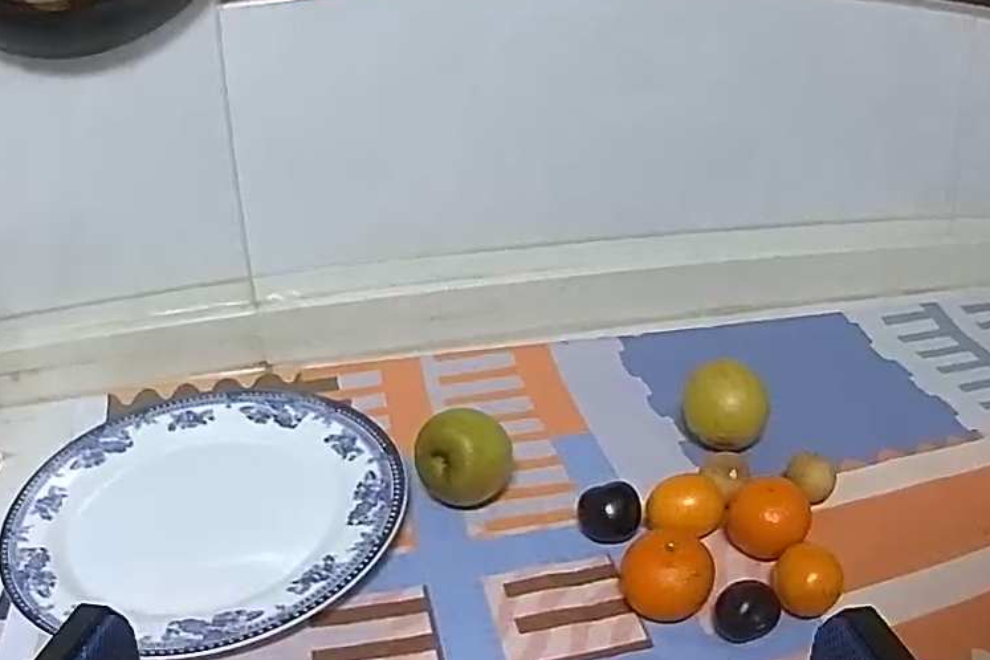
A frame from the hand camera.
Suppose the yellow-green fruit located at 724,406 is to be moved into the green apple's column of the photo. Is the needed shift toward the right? no
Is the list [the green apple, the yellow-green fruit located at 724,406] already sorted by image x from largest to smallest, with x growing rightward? no
